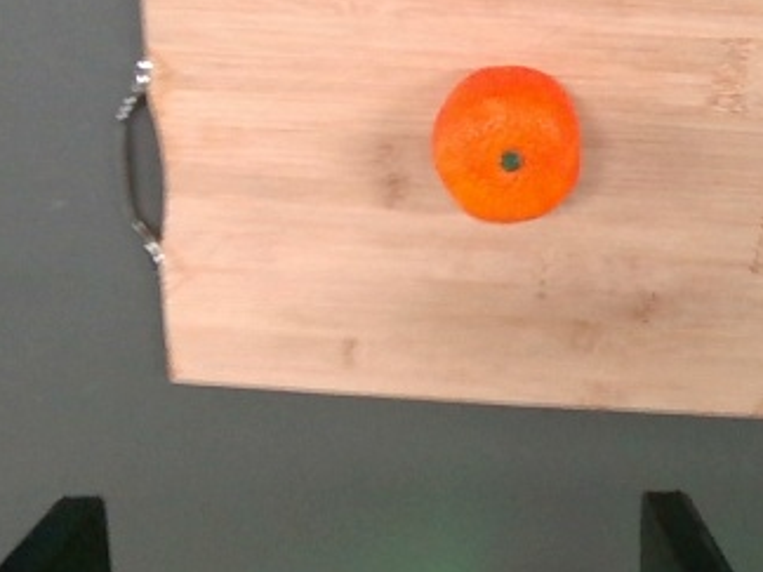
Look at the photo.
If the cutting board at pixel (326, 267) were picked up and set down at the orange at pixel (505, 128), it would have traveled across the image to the right.
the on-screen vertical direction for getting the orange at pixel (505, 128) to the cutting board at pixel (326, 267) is down
